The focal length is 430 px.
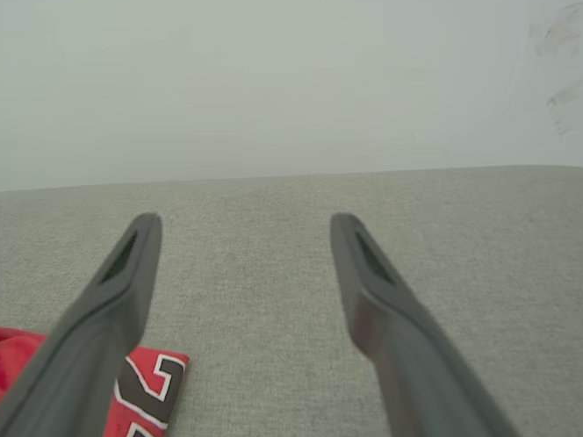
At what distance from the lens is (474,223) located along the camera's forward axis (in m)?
0.378

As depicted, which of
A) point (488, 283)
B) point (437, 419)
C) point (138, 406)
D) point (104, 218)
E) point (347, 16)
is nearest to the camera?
point (437, 419)

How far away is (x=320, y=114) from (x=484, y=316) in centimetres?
43.7

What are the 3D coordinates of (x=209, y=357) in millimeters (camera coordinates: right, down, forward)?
(-49, 83, 254)

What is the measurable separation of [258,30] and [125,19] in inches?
7.72

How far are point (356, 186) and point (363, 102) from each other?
0.779ft

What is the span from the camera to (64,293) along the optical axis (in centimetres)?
30.7

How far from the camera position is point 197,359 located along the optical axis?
0.830 ft

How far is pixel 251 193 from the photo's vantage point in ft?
1.472

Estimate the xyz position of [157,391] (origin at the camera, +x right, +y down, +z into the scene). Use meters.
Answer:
(-0.070, 0.090, 0.218)

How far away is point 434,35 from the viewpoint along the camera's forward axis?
0.597 m

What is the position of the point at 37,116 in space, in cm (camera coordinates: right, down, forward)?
(-42.2, -17.0, 66.0)

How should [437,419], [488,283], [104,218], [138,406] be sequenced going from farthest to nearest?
[104,218] > [488,283] > [138,406] > [437,419]

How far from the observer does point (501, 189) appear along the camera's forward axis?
0.434 meters

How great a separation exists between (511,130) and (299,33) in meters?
0.341

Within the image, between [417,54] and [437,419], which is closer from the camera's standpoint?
[437,419]

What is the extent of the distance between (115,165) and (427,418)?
2.362 feet

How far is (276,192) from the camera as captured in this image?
17.73 inches

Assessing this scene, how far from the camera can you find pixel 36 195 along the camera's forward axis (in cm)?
49.4

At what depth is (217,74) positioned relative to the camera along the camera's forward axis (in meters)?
0.625

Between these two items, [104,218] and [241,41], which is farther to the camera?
[241,41]

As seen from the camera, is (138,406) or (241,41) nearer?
(138,406)
